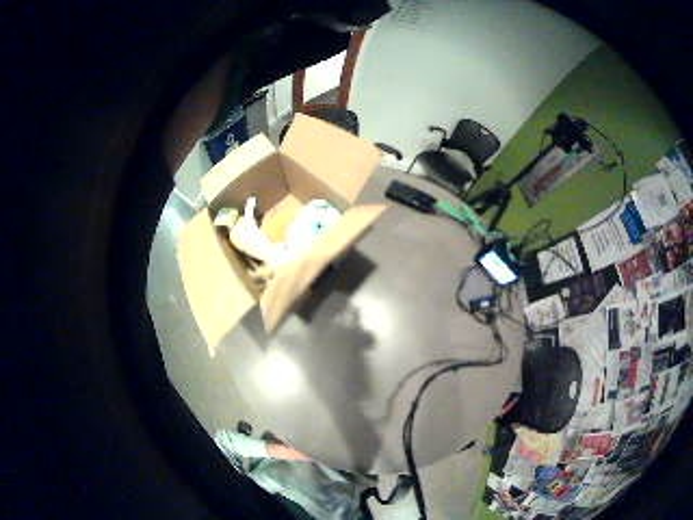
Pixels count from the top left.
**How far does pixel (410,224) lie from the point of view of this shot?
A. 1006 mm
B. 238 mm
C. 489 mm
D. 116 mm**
C.

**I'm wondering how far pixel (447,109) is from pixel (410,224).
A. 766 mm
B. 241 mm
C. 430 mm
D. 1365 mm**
D.

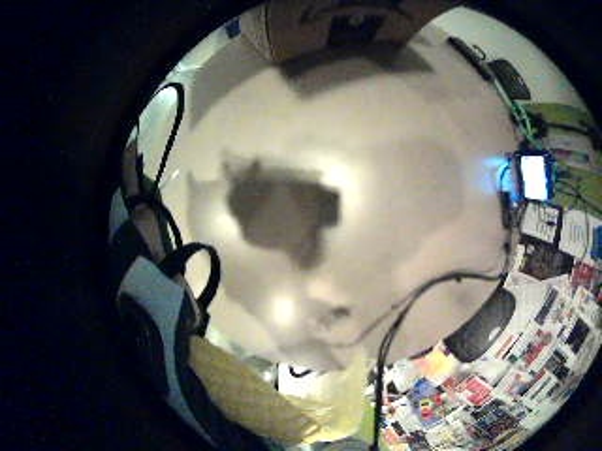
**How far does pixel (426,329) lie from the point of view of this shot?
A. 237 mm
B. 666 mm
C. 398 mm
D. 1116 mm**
A.

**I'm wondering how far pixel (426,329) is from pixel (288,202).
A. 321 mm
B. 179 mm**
A.

